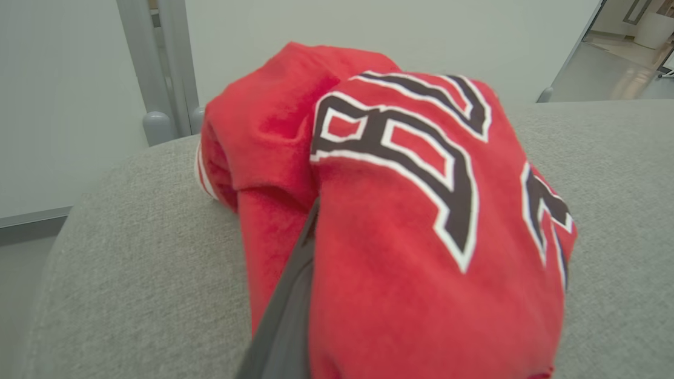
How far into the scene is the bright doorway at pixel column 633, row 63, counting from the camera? 2598 millimeters
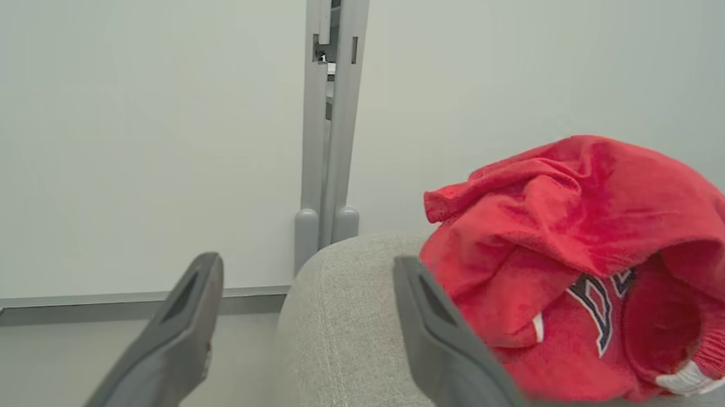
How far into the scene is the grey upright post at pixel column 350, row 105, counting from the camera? 636 millimeters
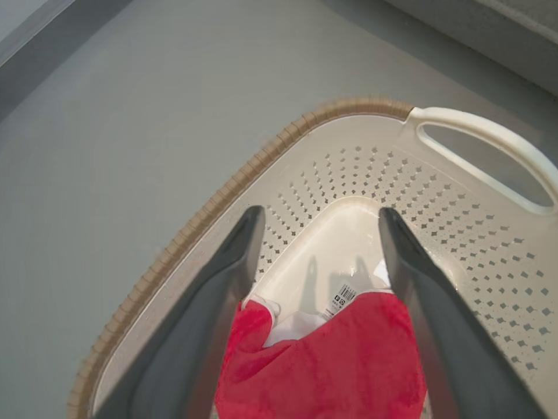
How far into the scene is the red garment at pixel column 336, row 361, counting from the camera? 220 millimeters
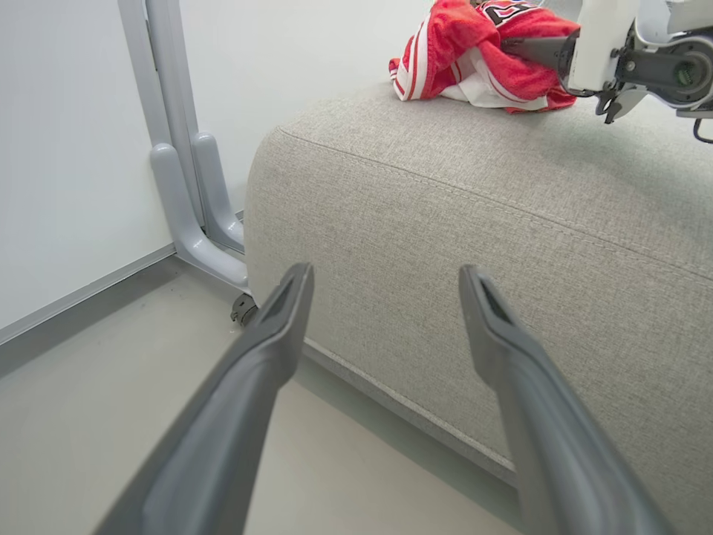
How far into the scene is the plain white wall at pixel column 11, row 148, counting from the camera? 378 millimeters
